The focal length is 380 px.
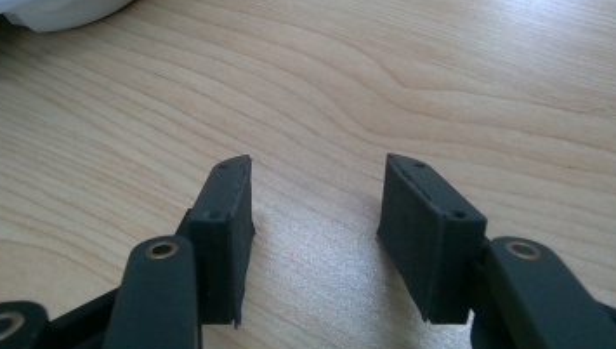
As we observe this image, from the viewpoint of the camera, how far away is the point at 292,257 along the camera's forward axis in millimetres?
110

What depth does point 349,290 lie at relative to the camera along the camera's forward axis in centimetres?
10.6

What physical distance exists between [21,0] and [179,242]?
0.126m

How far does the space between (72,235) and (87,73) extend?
72 mm

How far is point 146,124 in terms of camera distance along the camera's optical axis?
0.136 metres

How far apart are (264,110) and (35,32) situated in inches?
4.68

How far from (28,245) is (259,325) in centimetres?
7.7

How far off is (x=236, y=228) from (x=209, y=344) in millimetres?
43

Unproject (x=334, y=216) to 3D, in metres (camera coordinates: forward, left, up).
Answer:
(0.117, -0.008, -0.013)

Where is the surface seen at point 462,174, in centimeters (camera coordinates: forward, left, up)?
(12.4, -4.9, 0.0)

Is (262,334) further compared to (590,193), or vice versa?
(590,193)

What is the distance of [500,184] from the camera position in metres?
0.122

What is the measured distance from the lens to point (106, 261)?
0.360 ft

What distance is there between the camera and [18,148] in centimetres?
13.0

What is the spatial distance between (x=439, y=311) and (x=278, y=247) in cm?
5.0

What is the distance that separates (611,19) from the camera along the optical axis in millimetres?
160

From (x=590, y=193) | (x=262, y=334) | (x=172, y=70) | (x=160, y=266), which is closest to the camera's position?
(x=160, y=266)

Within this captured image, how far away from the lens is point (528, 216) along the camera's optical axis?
11.7 centimetres

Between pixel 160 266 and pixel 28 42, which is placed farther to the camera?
pixel 28 42

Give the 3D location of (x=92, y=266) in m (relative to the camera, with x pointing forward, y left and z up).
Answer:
(0.109, 0.064, -0.027)

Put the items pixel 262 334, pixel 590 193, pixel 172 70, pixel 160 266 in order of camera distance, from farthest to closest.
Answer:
pixel 172 70
pixel 590 193
pixel 262 334
pixel 160 266

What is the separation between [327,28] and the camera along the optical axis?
0.524 feet
